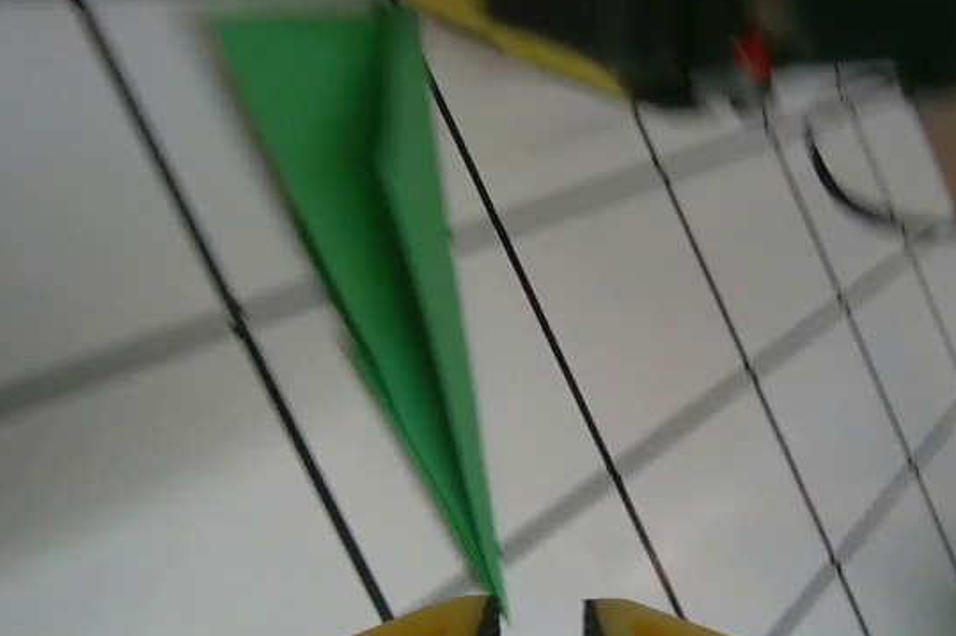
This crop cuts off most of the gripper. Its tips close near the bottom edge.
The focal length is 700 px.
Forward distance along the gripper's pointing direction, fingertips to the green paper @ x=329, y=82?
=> 17.3 centimeters
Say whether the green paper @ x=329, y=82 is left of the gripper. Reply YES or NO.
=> YES
